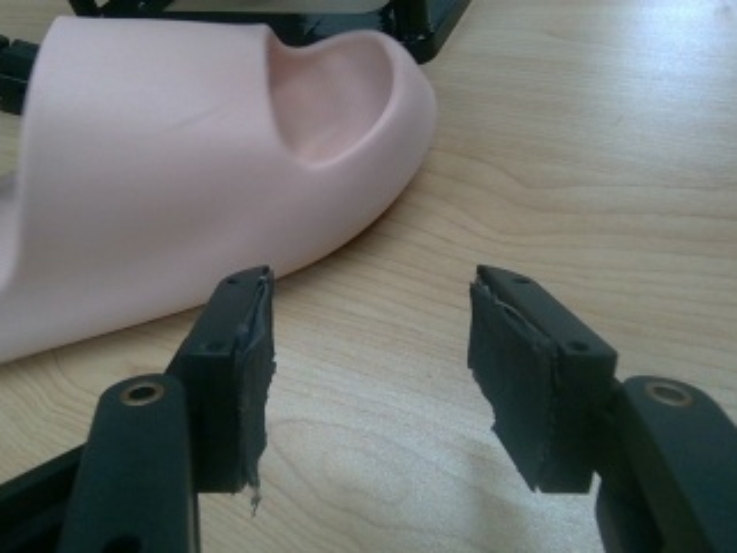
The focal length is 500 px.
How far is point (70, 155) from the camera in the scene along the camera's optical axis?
0.453 feet

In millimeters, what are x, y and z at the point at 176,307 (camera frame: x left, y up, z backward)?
(68, -11, -173)

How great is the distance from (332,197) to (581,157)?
0.332 feet

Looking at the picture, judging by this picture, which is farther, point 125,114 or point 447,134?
point 447,134

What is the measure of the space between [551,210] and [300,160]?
0.09 m

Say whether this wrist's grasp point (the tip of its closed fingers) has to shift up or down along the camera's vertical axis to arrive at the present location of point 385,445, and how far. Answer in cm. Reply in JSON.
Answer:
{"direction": "down", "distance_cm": 4.1}

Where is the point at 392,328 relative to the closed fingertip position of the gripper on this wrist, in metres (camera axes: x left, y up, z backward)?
(-0.007, -0.011, -0.053)

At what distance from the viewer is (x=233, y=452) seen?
0.07m

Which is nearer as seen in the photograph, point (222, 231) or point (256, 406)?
point (256, 406)

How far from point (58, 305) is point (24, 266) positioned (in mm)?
18

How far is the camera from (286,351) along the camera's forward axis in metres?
0.17

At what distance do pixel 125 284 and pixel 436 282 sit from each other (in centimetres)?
10.4

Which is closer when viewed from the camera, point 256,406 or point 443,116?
point 256,406

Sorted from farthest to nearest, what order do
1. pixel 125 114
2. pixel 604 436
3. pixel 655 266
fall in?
pixel 655 266, pixel 125 114, pixel 604 436

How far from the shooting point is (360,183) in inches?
6.67

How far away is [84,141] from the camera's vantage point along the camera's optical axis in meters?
0.14

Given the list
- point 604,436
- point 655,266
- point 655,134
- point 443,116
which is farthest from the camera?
point 443,116

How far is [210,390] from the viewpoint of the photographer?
70 mm

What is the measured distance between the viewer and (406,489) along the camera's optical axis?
0.441 ft

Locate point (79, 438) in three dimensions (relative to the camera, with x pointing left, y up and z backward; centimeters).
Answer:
(9.5, -5.3, -15.7)

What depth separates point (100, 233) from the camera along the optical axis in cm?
14.7

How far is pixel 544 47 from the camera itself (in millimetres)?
248

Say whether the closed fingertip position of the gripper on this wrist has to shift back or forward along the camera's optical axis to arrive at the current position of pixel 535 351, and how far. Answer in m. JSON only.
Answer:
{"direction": "back", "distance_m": 0.036}

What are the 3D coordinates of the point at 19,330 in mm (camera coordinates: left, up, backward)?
(119, -18, -161)

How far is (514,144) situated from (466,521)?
0.15 metres

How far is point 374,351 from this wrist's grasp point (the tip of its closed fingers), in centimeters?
5.2

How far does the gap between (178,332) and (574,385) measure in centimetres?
14.3
